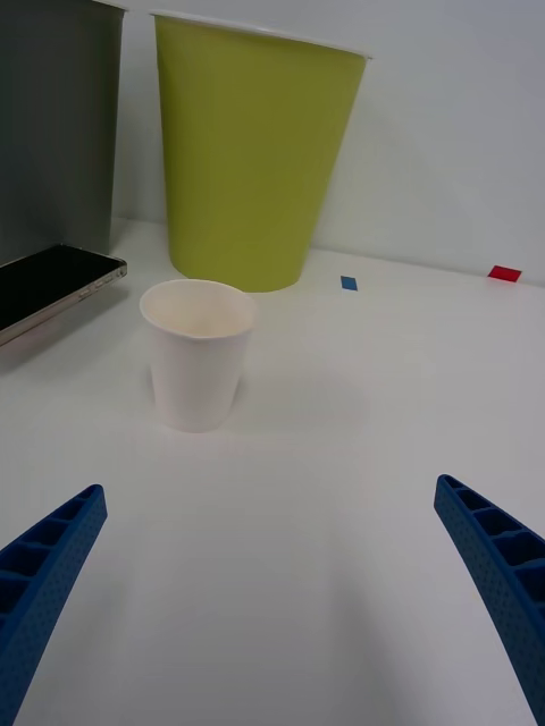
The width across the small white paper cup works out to 2 inches.
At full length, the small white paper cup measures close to 4 inches.
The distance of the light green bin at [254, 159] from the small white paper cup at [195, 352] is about 9 inches.
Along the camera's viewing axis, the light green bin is 15 inches out.
